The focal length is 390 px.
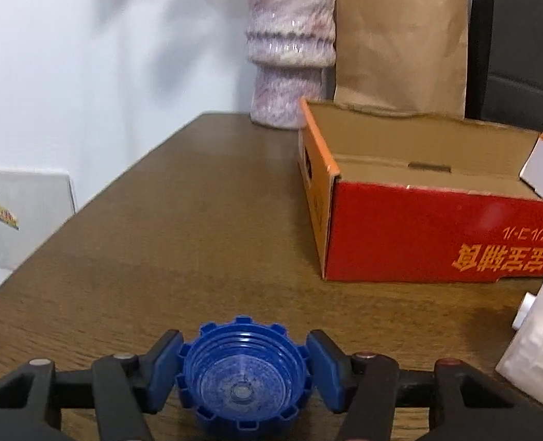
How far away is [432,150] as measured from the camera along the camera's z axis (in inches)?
17.23

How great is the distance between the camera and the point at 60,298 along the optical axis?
0.22m

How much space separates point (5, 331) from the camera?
184 mm

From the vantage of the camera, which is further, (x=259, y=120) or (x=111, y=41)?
(x=111, y=41)

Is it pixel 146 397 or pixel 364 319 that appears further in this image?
pixel 364 319

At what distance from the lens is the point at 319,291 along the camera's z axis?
23.7cm

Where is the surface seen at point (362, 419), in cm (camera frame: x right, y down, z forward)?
(1.9, 4.0, 6.9)

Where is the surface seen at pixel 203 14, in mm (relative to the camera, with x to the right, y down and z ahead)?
(-114, -367, 605)

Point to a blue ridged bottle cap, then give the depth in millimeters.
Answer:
(244, 382), 140 millimeters

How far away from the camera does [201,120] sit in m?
0.60

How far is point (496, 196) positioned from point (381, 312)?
102 mm

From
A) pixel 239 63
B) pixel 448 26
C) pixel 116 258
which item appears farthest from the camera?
pixel 239 63

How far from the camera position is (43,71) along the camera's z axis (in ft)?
2.27

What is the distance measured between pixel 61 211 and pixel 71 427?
840mm

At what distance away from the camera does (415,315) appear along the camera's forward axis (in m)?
0.22

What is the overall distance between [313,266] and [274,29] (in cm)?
36.7

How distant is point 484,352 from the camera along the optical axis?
19.1cm

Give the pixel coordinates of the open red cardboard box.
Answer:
[455,240]

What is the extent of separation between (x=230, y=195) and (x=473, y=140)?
12.23 inches
